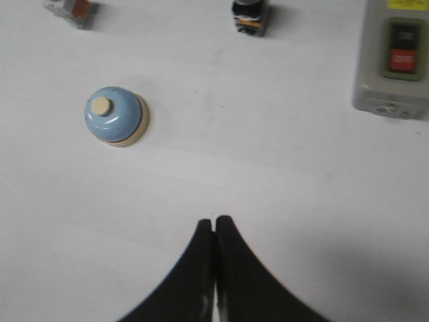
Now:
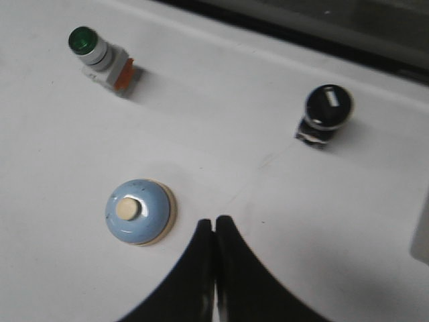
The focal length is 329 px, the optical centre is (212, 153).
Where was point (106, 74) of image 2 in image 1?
[63, 1]
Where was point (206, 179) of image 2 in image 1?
[168, 82]
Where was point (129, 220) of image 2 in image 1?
[103, 115]
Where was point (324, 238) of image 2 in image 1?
[273, 107]
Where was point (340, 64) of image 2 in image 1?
out of view
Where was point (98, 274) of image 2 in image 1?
[89, 177]
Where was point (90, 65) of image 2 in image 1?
out of view
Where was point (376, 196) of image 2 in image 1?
[311, 64]
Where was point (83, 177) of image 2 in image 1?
[62, 102]
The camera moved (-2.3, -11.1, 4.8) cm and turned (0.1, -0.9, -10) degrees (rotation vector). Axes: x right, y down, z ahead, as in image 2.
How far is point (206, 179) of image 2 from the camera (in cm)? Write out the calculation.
Same point in image 1: (168, 82)
Lens distortion: small
With the camera's turn undone = (168, 82) rotated by (-0.1, 0.9, 10) degrees = (186, 77)
Parallax in y = 77 - 179 = -102 px
Pixels from centre = 77 - 153 = -76 px
Depth = (focal length · move down - pixels from centre · move ahead) / parallax = (329 · (-11.1) - (-76) · 4.8) / (-102) = (-3651.9 - (-364.8)) / (-102) = -3287.1 / (-102) = 32.2 cm
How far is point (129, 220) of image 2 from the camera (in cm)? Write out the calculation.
Same point in image 1: (103, 115)
Lens distortion: small
With the camera's turn undone = (103, 115) rotated by (-0.1, 0.9, 10) degrees = (117, 98)
Parallax in y = 98 - 220 = -122 px
Pixels from centre = 98 - 153 = -55 px
Depth = (focal length · move down - pixels from centre · move ahead) / parallax = (329 · (-11.1) - (-55) · 4.8) / (-122) = (-3651.9 - (-264)) / (-122) = -3387.9 / (-122) = 27.8 cm
